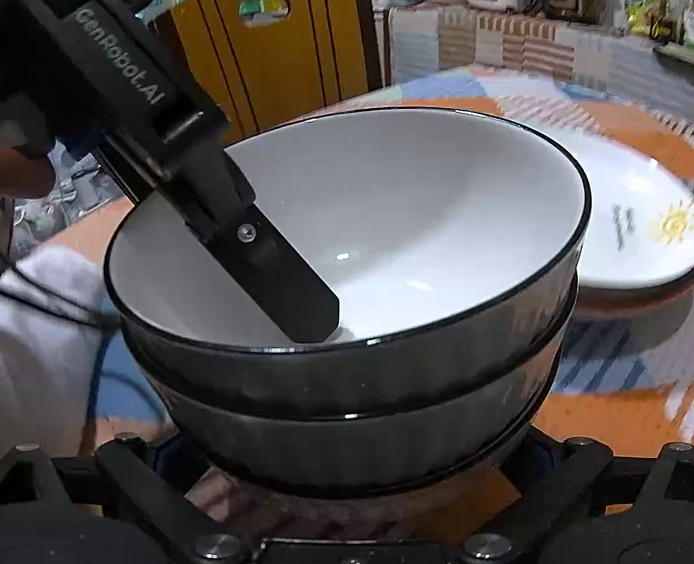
Question: Is the gap between the camera and the bowls at (420, 230) smaller than 8.9 inches? Reply YES or NO.
Answer: YES

Question: Is the gap between the camera and the plates at (646, 230) smaller than 21 inches? Reply YES or NO.
Answer: YES

Question: Is the gap between the camera and point (471, 265) smaller than 2 inches? Reply YES or NO.
Answer: NO

Question: Is the gap between the camera and point (76, 205) smaller than 100 inches? Reply YES or NO.
Answer: YES

Question: Is the gap between the camera and point (365, 226) smaller than 10 inches? Reply YES or NO.
Answer: YES

Question: Is the gap between the camera and point (445, 125) smaller than 9 inches? Reply YES or NO.
Answer: YES

